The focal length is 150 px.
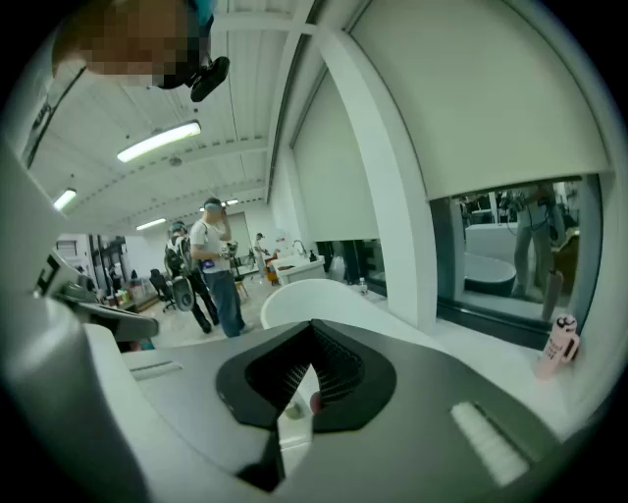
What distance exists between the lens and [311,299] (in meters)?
1.272

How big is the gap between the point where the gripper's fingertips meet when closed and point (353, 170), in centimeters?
124.6

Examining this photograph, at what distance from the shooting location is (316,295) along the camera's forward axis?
1.277m

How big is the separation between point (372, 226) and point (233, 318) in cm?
181.9

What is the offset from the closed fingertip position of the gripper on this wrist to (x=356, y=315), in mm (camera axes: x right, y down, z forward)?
(328, 421, 881)

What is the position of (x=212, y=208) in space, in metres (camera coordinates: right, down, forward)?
(-1.125, -0.465, 1.462)

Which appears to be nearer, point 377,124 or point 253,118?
point 377,124

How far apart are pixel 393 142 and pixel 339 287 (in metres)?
1.045

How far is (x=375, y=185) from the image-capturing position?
69.9cm

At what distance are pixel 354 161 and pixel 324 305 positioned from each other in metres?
1.206

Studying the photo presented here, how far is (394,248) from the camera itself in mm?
669

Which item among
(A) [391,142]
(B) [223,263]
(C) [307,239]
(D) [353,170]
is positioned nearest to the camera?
(A) [391,142]

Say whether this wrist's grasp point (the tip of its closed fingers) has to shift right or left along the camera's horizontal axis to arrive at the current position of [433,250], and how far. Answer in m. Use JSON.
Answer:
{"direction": "right", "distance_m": 0.555}

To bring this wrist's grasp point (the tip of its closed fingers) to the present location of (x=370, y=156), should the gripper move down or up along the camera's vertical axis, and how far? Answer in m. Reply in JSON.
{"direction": "up", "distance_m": 0.541}

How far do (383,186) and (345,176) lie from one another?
63.9 centimetres

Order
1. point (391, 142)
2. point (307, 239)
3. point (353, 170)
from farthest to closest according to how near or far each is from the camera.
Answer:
point (307, 239) > point (353, 170) > point (391, 142)

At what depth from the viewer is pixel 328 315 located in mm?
1183

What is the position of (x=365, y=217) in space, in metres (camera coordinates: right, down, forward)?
(0.410, -0.247, 1.082)

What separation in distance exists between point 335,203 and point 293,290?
0.949 metres

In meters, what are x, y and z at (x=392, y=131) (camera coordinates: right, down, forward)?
(0.365, -0.541, 0.518)

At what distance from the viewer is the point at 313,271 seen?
1.522 m

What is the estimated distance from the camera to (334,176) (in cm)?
138.0

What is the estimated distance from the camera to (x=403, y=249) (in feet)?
2.033

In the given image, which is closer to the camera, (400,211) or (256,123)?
(400,211)

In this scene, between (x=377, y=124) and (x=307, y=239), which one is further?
(x=307, y=239)

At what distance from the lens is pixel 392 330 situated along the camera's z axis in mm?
690

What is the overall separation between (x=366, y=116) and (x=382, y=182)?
379 millimetres
